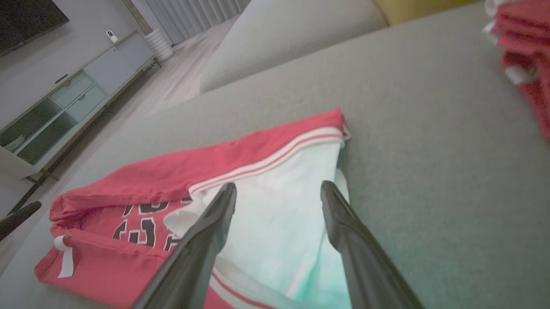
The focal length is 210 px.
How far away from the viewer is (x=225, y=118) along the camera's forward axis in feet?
1.049

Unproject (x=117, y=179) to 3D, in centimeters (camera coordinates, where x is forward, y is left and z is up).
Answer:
(28.0, 21.1, -1.1)

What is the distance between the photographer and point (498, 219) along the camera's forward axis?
0.125 metres

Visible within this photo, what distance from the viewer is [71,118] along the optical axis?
1847 millimetres

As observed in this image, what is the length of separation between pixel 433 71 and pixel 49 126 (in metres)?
2.618

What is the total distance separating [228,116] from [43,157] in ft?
7.538

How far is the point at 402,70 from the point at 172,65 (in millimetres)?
3117

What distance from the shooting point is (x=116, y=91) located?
223.7 cm

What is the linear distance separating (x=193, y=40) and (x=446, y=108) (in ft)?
13.088

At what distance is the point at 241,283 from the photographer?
14.6 cm

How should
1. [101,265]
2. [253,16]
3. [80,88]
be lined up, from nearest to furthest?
1. [101,265]
2. [253,16]
3. [80,88]

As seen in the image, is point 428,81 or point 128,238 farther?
point 128,238

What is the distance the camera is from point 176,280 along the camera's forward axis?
0.200ft

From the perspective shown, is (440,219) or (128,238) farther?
(128,238)

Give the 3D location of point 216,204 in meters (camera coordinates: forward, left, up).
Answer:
(0.091, 0.026, -0.014)

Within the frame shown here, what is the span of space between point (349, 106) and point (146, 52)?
3337 millimetres

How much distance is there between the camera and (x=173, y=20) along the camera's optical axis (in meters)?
3.429

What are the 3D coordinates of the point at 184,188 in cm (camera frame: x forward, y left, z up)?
(23.6, 10.2, -1.9)

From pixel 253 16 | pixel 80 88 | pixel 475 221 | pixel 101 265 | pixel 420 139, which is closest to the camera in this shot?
pixel 475 221

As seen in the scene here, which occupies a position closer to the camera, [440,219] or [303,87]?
[440,219]

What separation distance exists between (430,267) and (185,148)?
1.012ft

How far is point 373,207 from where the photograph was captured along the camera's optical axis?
0.157 meters

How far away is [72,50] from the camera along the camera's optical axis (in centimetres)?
216.7
